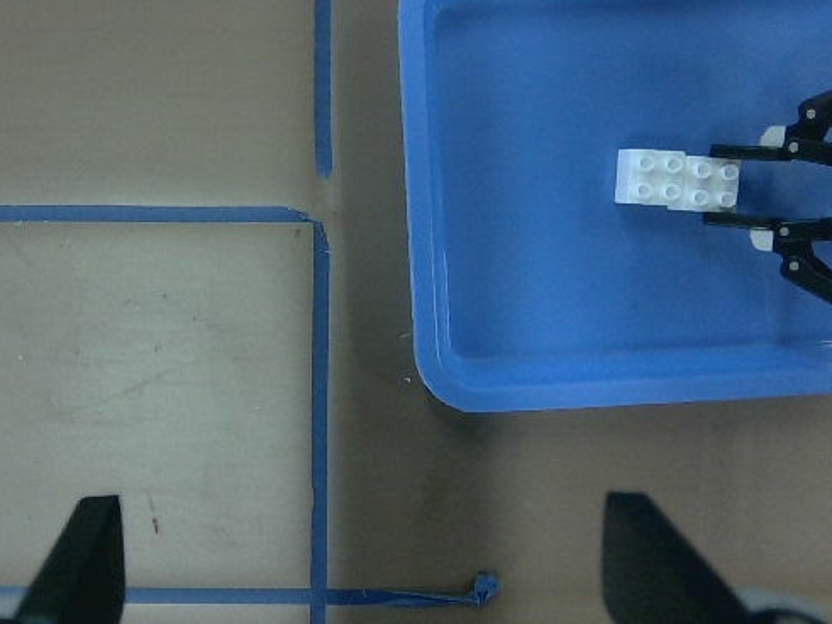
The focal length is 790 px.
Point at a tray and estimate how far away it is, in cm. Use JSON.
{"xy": [573, 395], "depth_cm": 45.5}
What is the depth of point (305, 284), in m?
0.484
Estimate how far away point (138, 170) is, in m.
0.483
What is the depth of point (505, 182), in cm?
47.8
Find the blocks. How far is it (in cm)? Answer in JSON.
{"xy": [666, 178], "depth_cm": 45.7}
